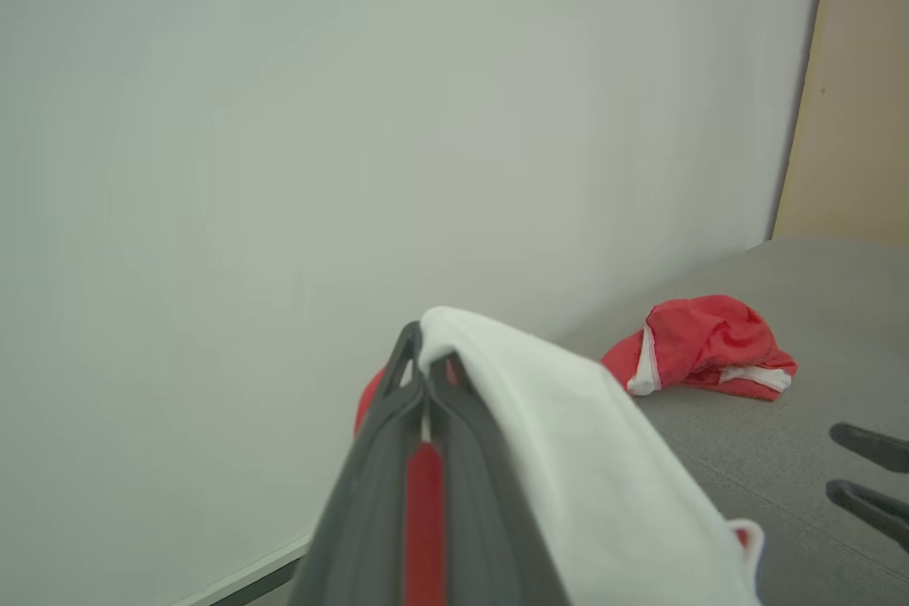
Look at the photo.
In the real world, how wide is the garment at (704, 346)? ~4.5 inches.
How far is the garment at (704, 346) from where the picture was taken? ~18.3 inches.
